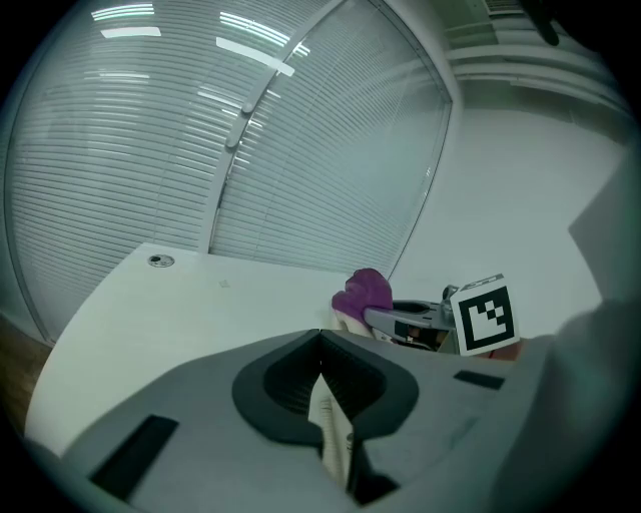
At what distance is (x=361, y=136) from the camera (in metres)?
0.516

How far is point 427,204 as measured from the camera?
35.93 inches

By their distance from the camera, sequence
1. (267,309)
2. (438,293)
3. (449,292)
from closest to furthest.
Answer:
(449,292) < (267,309) < (438,293)

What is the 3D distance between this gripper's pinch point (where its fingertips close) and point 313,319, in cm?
25.3

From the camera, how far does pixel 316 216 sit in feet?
1.921

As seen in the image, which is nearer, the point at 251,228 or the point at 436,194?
the point at 251,228

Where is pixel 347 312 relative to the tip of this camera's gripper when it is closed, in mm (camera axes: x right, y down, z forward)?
(33, 39, 129)

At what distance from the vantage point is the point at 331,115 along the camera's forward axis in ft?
1.393

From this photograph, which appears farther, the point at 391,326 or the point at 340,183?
the point at 340,183

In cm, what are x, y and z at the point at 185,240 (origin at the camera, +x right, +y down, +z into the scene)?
(-41.5, -4.7, 36.7)

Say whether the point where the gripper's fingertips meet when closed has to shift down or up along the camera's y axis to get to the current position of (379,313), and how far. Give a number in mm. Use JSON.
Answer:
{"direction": "down", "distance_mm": 25}

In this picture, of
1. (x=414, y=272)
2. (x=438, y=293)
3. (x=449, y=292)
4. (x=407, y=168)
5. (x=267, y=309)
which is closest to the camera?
(x=449, y=292)

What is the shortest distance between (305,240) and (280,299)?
11.67 inches

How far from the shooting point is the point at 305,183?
50.6 cm

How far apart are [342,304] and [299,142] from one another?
50.2cm

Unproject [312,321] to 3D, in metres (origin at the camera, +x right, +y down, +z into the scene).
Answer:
(-0.021, 0.151, 0.336)

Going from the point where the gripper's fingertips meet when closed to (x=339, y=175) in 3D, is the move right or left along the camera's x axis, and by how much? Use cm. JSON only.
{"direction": "right", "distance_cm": 5.8}

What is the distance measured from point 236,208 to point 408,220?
0.997 m

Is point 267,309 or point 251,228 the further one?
point 251,228

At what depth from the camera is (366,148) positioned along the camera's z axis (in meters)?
0.552

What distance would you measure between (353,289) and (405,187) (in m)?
0.826

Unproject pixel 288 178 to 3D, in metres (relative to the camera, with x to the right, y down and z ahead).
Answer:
(-0.111, -0.261, 0.469)

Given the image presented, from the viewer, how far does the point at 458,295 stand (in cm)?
11.5

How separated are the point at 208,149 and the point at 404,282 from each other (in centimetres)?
123.4

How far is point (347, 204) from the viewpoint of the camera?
63.2 centimetres

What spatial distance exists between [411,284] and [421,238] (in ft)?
1.059

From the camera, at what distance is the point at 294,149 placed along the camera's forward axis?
432mm
